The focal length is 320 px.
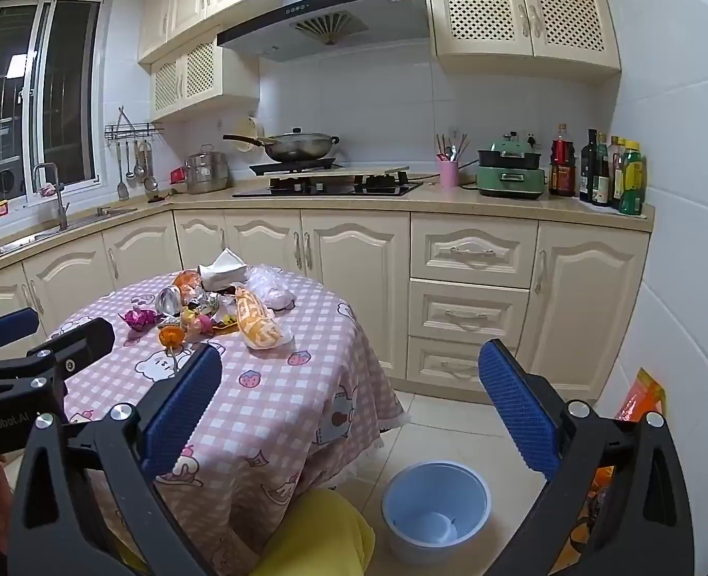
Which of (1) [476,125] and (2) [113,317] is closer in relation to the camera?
(2) [113,317]

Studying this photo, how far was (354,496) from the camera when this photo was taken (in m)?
0.85

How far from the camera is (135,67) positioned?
135.4 centimetres

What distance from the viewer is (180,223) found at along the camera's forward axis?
4.656ft

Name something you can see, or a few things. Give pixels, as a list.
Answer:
- orange bag (642,394)

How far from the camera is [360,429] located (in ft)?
1.62

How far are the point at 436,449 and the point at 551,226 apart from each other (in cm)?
82.8

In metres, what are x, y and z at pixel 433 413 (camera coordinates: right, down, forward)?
(0.310, 0.498, 1.161)

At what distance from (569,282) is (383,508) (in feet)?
2.72

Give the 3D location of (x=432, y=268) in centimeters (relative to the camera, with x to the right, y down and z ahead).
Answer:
(25.6, -6.0, 101.1)

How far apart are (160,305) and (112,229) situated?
103.2 cm

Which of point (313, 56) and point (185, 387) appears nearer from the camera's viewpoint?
point (185, 387)

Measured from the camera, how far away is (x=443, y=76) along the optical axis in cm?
119.8

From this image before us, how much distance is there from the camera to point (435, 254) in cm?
99.0

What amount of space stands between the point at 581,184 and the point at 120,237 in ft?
6.37

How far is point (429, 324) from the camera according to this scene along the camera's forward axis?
109.8cm

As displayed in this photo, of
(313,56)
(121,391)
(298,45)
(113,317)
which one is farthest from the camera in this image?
(313,56)

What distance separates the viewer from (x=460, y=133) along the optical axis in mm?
1282
